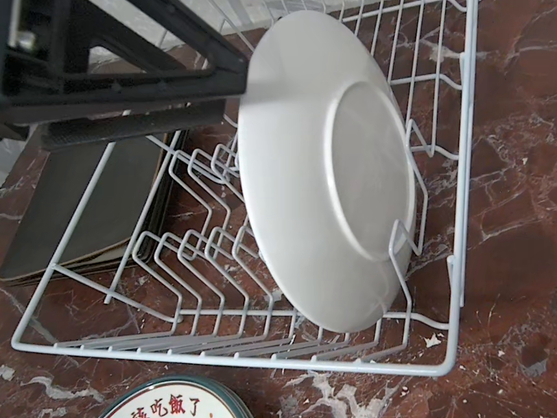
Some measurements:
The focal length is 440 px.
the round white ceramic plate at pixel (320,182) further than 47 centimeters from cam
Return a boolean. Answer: false
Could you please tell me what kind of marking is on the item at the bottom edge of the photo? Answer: Red Chinese characters
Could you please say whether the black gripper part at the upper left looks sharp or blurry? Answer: Somewhat blurry
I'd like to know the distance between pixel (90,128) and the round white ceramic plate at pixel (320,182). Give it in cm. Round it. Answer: 11
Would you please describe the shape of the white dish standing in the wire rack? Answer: It is a round, shallow dish that looks oval from this angle.
